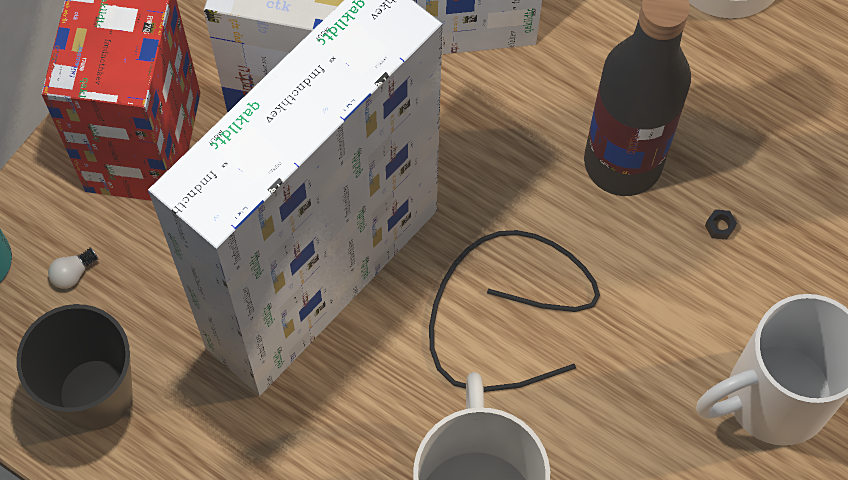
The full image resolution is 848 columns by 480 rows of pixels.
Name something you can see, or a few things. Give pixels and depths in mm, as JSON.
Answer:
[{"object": "box", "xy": [307, 185], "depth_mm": 994}, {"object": "nut", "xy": [724, 217], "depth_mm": 1254}]

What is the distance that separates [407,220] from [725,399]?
260 millimetres

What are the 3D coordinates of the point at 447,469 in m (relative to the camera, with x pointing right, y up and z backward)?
(0.016, -0.160, -1.184)

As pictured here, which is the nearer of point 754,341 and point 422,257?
point 754,341

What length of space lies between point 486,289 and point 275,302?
20.3 centimetres

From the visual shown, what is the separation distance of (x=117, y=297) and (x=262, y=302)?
20.3cm

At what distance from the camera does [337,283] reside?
1177 millimetres

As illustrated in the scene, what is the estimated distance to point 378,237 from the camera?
1.18 m

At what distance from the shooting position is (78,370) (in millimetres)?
1209

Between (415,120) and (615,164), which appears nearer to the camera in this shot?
(415,120)

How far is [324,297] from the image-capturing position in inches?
46.21

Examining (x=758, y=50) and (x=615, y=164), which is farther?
(x=758, y=50)

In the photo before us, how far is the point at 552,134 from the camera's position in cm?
128.5

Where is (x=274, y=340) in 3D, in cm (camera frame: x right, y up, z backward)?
(-10.1, -6.8, -114.6)

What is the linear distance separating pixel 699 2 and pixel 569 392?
32.9 centimetres

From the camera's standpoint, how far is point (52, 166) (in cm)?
127.3

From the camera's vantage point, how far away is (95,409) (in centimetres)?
112.7

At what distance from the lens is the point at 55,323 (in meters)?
1.15
